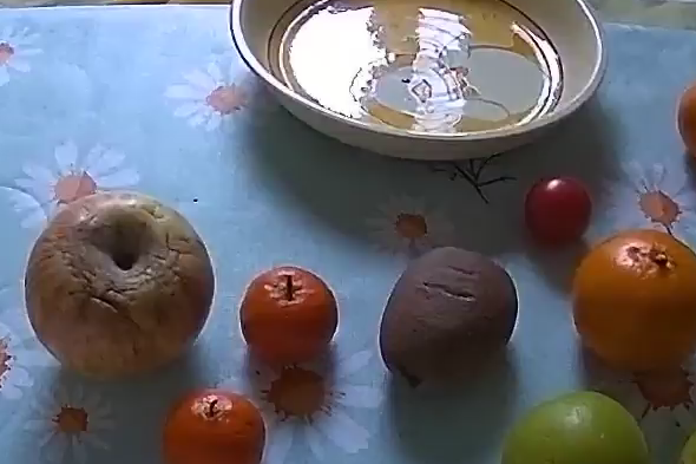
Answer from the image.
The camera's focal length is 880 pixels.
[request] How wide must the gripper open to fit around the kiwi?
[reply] ~4.8 centimetres.
